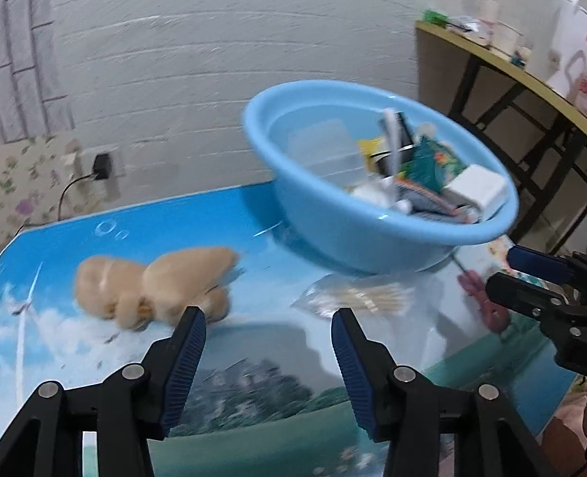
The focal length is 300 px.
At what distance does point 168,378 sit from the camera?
72 millimetres

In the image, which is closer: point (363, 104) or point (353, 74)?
point (363, 104)

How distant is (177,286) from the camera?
17.0 cm

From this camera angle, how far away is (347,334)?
9.9 cm

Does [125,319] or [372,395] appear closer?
[372,395]

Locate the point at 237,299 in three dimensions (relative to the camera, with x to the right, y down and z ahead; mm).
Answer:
(-41, 45, 219)

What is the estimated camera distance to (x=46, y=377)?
142 millimetres

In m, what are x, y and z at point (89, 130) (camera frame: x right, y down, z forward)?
(-0.493, -0.266, 0.578)

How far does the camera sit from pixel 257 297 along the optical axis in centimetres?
22.2

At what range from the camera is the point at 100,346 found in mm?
170

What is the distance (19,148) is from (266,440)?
0.86 meters

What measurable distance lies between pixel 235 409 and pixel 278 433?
3.1cm

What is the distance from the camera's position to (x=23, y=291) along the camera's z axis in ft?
0.59

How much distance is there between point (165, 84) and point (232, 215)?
500 millimetres

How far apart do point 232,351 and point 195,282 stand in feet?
0.18

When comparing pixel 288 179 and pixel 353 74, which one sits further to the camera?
pixel 353 74

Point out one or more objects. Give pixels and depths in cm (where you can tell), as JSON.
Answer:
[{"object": "tabletop", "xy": [246, 379], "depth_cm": 17.7}, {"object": "tan plush toy", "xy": [157, 290], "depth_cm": 16.7}, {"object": "blue basin", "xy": [368, 231]}]

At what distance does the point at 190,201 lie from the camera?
0.933 feet
